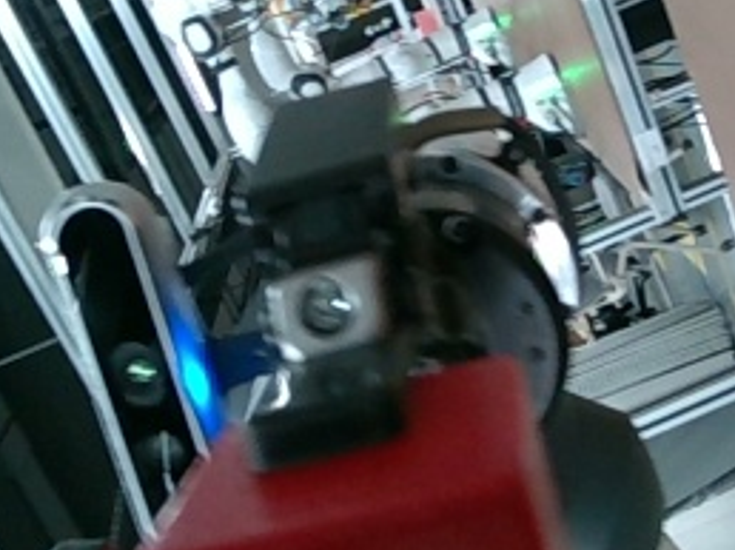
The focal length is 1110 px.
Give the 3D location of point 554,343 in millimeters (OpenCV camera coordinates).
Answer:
(51, 18, 299)

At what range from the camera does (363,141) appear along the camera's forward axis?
8.92 inches

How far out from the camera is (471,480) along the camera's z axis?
0.545 ft

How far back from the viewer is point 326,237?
214mm

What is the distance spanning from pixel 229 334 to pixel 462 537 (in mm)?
168

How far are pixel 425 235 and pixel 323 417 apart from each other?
0.316 ft

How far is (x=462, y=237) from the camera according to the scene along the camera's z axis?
0.287 m

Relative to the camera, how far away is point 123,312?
0.993ft

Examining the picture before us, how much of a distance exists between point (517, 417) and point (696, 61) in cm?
131.9

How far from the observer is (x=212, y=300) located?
12.42 inches

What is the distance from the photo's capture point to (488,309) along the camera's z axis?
29.4 centimetres

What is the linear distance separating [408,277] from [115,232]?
0.099 metres

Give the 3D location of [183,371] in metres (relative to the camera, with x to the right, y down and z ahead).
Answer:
(-0.047, 0.025, 0.302)

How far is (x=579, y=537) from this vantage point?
421mm

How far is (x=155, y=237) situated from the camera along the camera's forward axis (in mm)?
298

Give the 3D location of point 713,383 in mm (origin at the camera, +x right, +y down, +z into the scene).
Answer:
(505, 159, 1578)
